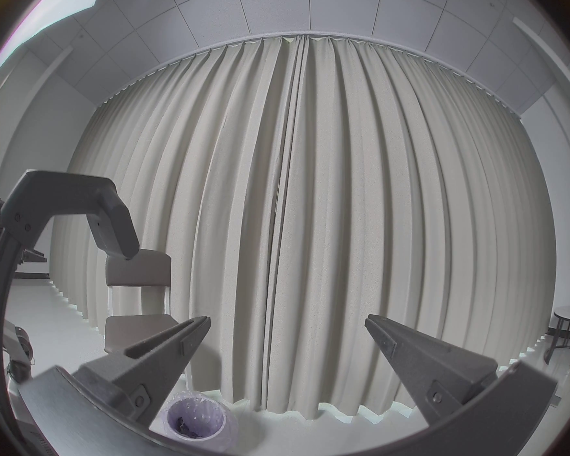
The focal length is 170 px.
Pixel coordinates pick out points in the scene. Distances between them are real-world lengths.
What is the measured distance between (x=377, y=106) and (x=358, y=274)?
3.196 ft

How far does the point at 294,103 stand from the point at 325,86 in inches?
10.76

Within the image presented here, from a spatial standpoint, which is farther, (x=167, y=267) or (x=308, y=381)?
(x=167, y=267)

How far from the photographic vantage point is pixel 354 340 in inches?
25.96

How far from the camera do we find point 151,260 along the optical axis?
789 mm

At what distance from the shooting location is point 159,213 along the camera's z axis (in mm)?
891

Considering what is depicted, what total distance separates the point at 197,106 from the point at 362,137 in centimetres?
116.2

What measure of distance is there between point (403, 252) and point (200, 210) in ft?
3.225

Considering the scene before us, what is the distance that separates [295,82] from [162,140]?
997 millimetres

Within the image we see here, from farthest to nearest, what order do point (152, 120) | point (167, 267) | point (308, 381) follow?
point (152, 120), point (167, 267), point (308, 381)

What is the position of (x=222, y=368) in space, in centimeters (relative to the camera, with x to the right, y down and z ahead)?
(-33.6, 73.8, 68.7)

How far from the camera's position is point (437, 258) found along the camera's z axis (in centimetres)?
63.0

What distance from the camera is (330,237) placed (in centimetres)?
70.2

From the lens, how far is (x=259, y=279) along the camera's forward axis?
2.321ft

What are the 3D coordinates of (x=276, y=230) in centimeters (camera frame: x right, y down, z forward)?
(-3.7, 1.1, 73.2)

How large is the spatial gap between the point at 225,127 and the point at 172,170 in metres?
0.441

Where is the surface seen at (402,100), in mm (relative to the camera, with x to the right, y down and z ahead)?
(748, -821, 785)

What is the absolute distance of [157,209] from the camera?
88.0cm

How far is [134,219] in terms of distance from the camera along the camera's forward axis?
87.4cm

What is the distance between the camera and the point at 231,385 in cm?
63.1

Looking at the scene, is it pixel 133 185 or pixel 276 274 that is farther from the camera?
pixel 133 185

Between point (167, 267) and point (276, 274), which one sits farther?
point (167, 267)

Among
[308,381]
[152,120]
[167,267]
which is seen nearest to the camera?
[308,381]
